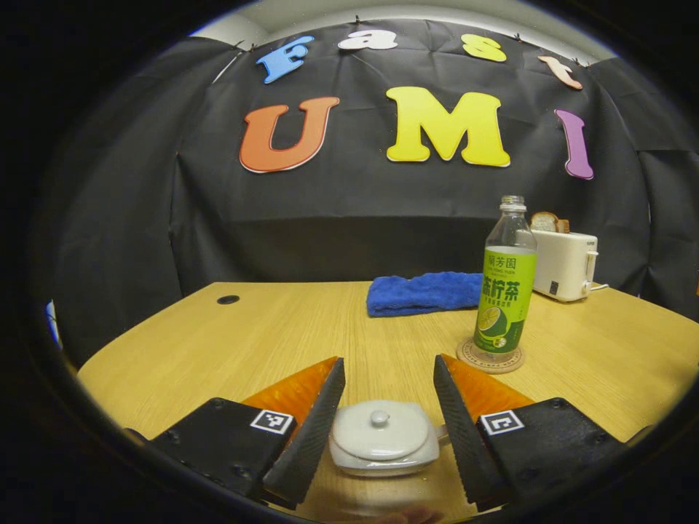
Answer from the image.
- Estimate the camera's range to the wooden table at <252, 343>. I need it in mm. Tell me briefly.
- About 280 millimeters.
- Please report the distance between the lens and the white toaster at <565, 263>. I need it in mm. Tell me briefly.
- Maybe 294 millimeters.
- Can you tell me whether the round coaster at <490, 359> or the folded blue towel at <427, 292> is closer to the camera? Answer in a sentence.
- I'd say the round coaster.
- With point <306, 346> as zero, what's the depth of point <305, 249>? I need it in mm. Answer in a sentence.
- Point <305, 249> sits 298 millimeters further back.
